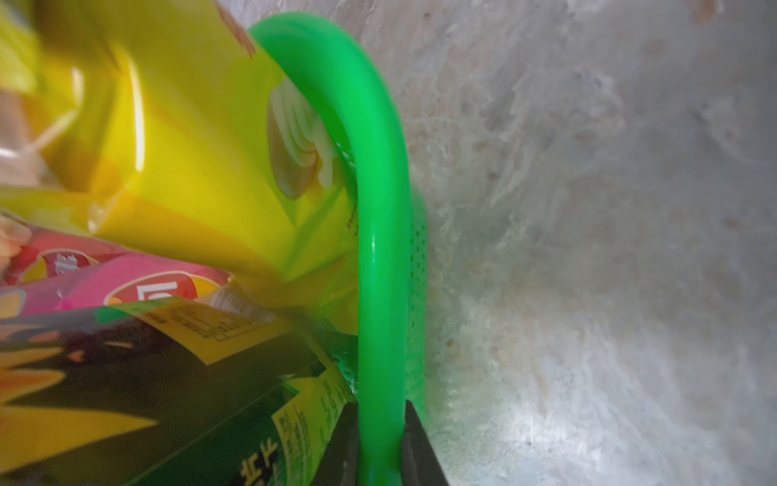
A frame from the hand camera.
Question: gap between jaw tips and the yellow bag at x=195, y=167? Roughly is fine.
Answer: 3 inches

